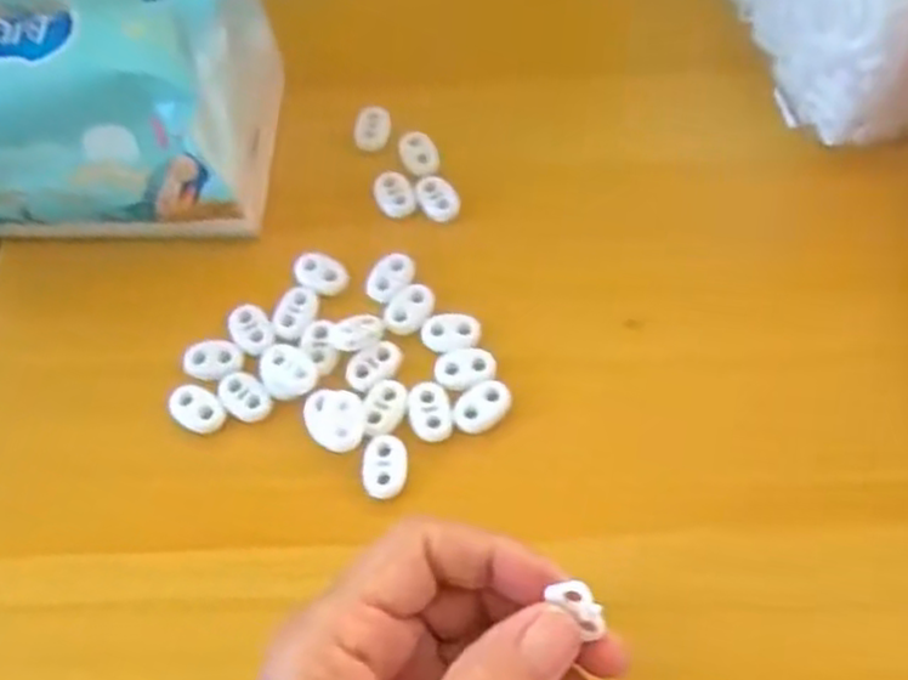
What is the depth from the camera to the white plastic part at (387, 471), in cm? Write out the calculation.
Opposite edges: (385, 434), (385, 499)
Real size parallel to the image plane ≈ 2.3 cm
Size in pixels = 499 - 434 = 65 px
Focal length ≈ 840 px
Depth = focal length · real size / size in pixels = 840 · 2.3 / 65 = 29.7 cm
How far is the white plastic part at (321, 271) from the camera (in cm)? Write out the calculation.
Opposite edges: (293, 275), (348, 275)
Real size parallel to the image plane ≈ 2.2 cm
Size in pixels = 348 - 293 = 55 px
Depth = focal length · real size / size in pixels = 840 · 2.2 / 55 = 33.6 cm
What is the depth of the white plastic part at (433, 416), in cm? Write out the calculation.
Opposite edges: (430, 381), (430, 442)
Real size parallel to the image plane ≈ 2.2 cm
Size in pixels = 442 - 381 = 61 px
Depth = focal length · real size / size in pixels = 840 · 2.2 / 61 = 30.3 cm
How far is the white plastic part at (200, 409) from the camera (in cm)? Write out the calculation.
Opposite edges: (168, 410), (225, 410)
Real size parallel to the image plane ≈ 2.1 cm
Size in pixels = 225 - 168 = 57 px
Depth = focal length · real size / size in pixels = 840 · 2.1 / 57 = 30.9 cm
